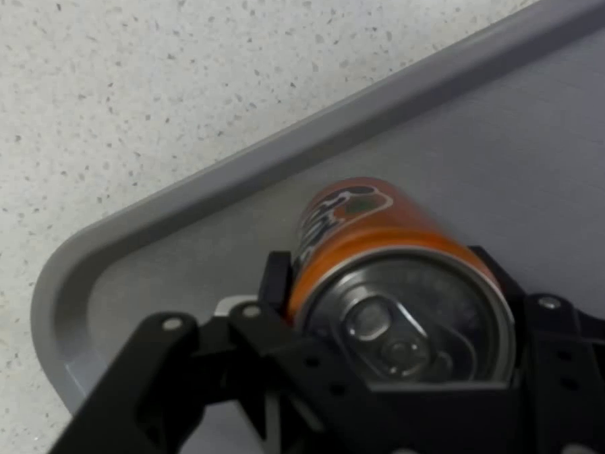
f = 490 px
**What is the depth value of the surface at x=580, y=46? No need to be exact.**
Around 21 cm.

**What is the depth value of the surface at x=132, y=191? No need to be exact.**
Around 23 cm.

**What is the depth value of the surface at x=553, y=90? No need to be exact.**
Around 21 cm.

**What is the depth value of the surface at x=226, y=54? No need to be exact.**
Around 22 cm.

**What is the depth value of the surface at x=61, y=380? No need to be exact.**
Around 23 cm.

**What is the depth value of the surface at x=417, y=344? No need to be exact.**
Around 13 cm.

**Is the surface at x=95, y=399 more distant from the camera than 16 cm? (yes/no)**
No.

**Estimate the real-world distance between the surface at x=226, y=54 and the surface at x=95, y=399. No need to be exact.**
Around 16 cm.

